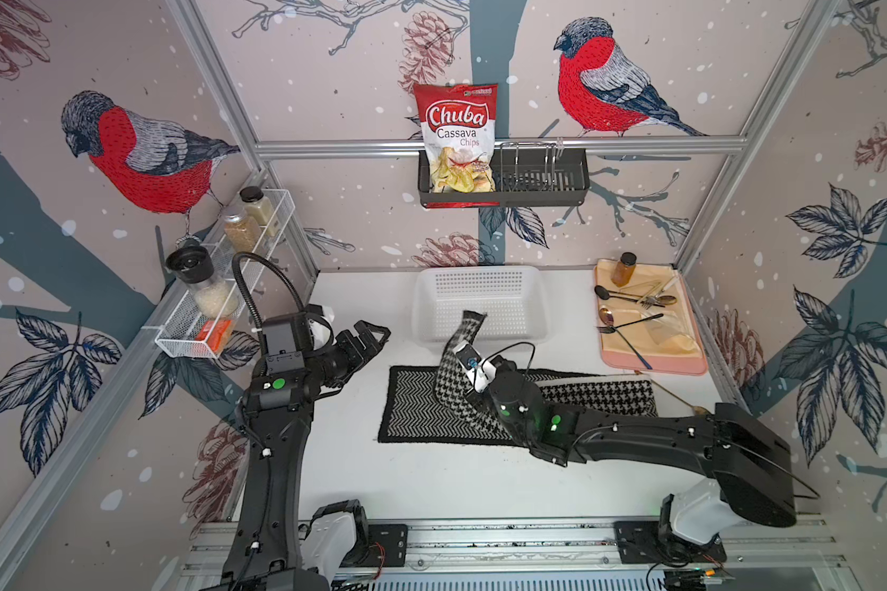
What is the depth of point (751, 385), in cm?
97.1
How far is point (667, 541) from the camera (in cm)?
65.8
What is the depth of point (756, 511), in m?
0.43
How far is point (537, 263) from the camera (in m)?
1.27
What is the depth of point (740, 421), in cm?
45.8
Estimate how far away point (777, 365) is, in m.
0.88
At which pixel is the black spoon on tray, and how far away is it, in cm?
(602, 291), 115.3 cm
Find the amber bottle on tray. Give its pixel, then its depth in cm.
(622, 272), 114.6 cm
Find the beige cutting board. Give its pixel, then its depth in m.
(652, 312), 1.109 m
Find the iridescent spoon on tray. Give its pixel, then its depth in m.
(663, 298), 1.137 m
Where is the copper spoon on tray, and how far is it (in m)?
(605, 315), 1.089 m
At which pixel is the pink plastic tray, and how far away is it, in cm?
(654, 326), 107.9 cm
